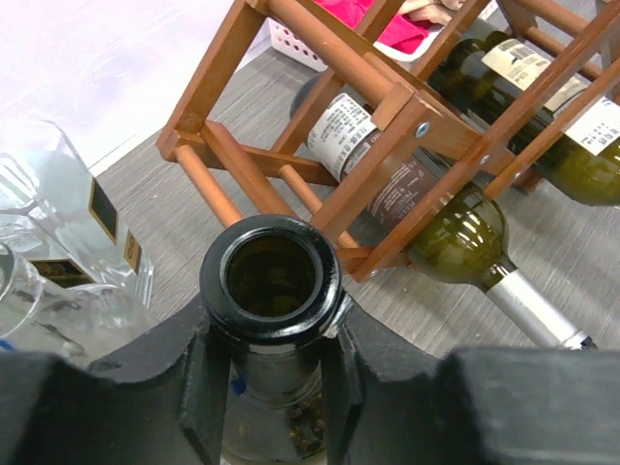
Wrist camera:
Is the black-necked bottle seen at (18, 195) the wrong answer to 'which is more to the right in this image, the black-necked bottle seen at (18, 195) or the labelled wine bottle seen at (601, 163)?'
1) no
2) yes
2) yes
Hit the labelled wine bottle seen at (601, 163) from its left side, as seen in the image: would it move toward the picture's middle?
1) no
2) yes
1) no
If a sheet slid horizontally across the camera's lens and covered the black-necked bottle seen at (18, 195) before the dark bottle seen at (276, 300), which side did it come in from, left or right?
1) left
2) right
1) left
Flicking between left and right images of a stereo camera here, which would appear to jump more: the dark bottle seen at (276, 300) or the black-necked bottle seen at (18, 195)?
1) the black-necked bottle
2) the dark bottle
2) the dark bottle
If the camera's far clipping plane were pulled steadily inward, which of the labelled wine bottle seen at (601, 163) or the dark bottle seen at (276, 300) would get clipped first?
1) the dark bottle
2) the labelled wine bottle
2) the labelled wine bottle
